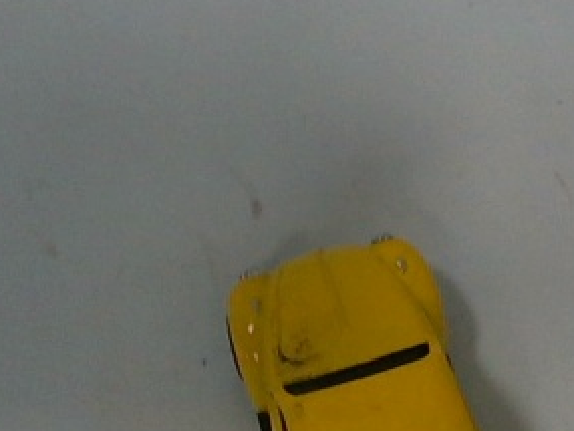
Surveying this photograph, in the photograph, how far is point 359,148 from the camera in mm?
232

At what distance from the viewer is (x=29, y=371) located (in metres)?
0.205

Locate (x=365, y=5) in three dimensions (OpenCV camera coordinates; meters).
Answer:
(0.025, -0.066, 0.258)

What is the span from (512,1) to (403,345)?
0.139 m

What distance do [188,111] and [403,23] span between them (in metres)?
0.073

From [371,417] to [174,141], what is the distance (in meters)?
0.109

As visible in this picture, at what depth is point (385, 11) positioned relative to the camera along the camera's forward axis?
0.843 ft

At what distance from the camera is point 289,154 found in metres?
0.232

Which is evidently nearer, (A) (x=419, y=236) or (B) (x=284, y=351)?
(B) (x=284, y=351)

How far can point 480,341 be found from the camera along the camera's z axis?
0.201 meters

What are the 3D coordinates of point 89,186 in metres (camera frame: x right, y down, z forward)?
(-0.053, -0.008, 0.229)

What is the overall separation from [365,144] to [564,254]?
0.212ft

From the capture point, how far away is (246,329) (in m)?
0.178

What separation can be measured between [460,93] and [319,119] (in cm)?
4.3

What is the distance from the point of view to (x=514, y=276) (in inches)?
8.25

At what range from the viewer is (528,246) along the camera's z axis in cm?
21.4

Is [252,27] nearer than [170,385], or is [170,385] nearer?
[170,385]

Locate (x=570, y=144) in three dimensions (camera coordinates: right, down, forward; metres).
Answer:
(0.083, -0.021, 0.228)

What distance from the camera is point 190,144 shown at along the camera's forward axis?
9.25 inches

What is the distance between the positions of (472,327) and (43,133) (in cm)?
13.1
